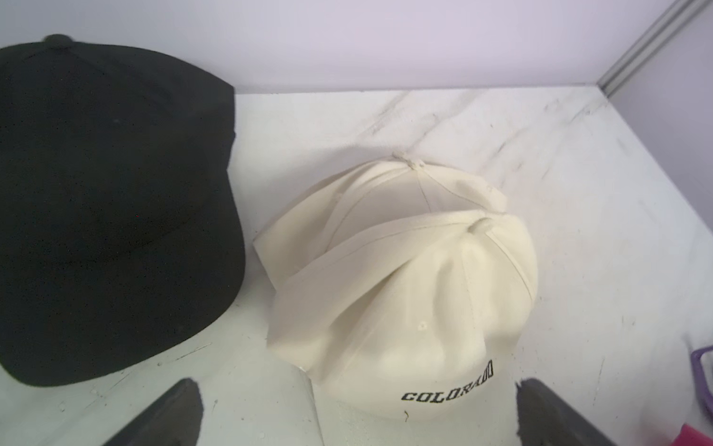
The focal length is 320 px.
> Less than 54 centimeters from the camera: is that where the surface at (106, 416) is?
yes
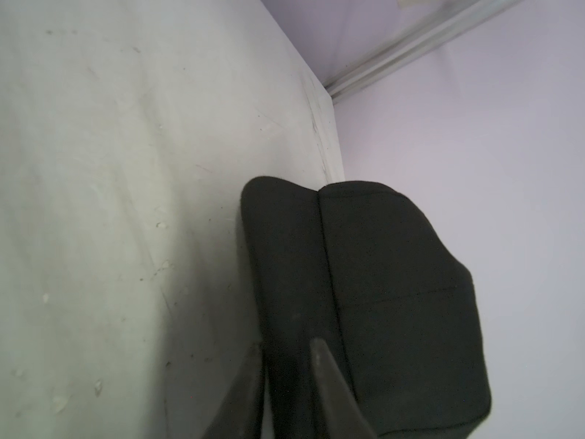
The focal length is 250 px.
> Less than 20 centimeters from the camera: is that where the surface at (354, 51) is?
no
